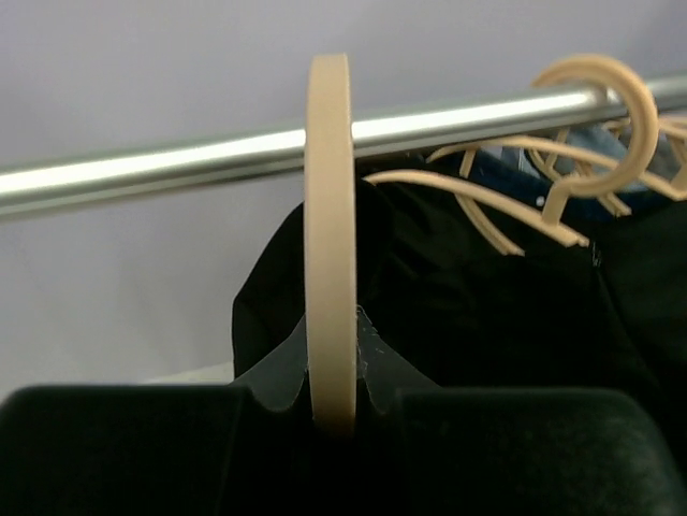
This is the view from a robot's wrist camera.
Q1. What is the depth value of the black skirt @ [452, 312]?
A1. around 258 mm

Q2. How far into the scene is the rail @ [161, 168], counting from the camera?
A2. around 146 mm

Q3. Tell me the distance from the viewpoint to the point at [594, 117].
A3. around 189 mm

